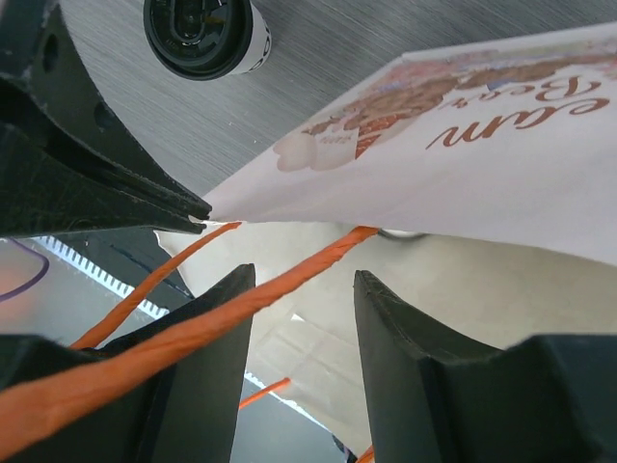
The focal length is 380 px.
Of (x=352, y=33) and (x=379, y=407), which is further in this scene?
(x=352, y=33)

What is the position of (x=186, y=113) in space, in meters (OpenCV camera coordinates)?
(-0.144, -0.137, 0.437)

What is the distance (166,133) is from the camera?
0.450 metres

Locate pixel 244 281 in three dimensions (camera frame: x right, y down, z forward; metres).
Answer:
(-0.022, 0.017, 0.127)

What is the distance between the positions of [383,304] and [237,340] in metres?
0.047

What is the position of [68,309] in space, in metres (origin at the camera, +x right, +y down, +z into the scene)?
(-0.369, 0.120, 0.573)

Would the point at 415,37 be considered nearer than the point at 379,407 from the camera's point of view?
No

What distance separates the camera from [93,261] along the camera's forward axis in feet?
1.735

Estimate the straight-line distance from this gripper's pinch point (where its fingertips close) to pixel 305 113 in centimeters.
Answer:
30.1

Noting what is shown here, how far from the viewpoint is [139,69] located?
431mm

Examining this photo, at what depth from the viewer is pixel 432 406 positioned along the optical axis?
0.057 metres

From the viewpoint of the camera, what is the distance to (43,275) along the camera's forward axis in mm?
561

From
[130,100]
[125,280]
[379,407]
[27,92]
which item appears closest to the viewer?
[27,92]

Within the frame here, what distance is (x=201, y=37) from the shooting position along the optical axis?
0.951 feet

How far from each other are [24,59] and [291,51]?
0.360m

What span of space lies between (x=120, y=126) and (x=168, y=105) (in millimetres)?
357

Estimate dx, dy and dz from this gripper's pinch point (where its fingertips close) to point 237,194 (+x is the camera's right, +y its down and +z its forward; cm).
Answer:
(-3.5, -3.7, 5.0)

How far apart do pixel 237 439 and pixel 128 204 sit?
575mm

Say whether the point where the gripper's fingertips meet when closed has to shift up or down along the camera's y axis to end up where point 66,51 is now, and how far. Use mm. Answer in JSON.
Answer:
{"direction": "up", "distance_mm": 59}

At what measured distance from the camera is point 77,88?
3.70 inches

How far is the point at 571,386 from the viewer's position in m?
0.032

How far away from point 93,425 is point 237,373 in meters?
0.074

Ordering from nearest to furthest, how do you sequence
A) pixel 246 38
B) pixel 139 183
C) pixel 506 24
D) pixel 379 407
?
pixel 379 407 → pixel 139 183 → pixel 246 38 → pixel 506 24

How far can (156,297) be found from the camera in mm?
528

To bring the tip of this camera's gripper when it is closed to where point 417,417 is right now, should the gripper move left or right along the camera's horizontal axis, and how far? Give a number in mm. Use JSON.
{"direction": "right", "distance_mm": 21}

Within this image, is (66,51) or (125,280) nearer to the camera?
(66,51)

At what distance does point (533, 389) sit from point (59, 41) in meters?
0.106
